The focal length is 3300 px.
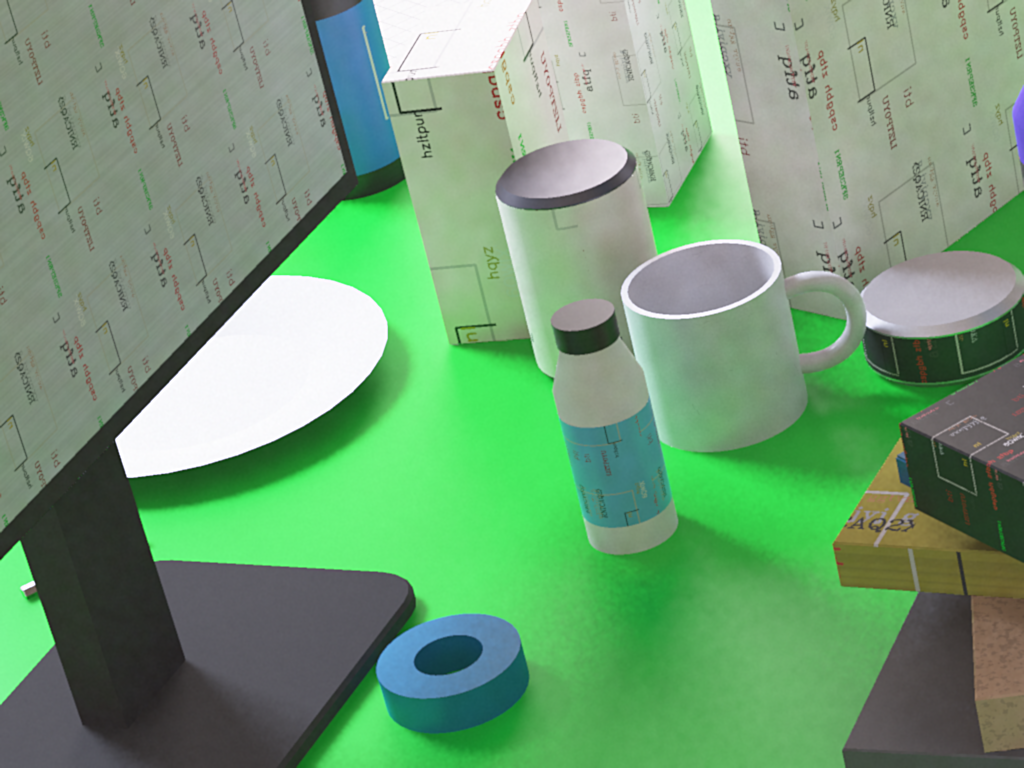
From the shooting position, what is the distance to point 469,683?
1.46 meters

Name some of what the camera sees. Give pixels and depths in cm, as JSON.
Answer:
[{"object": "box", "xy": [464, 142], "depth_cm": 172.3}]

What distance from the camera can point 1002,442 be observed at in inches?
51.82

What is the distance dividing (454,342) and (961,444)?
51.3 cm

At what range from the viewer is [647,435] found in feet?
5.05

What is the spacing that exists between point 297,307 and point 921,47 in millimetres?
381

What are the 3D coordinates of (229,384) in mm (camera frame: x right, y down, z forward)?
(-154, 0, 1797)

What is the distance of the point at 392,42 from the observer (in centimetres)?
412.3

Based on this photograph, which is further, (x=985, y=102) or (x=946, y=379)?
(x=985, y=102)

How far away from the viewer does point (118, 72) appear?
146.6cm

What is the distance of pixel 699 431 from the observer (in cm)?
162.2

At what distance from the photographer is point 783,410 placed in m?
1.63

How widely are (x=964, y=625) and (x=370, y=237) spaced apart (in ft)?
2.06

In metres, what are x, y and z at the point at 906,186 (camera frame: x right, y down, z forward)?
(0.206, -0.103, 1.725)

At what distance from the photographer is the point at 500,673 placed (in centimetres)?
145.8

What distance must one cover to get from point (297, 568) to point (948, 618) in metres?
0.35

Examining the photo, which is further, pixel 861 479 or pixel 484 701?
pixel 861 479

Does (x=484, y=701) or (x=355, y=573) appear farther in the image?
(x=355, y=573)
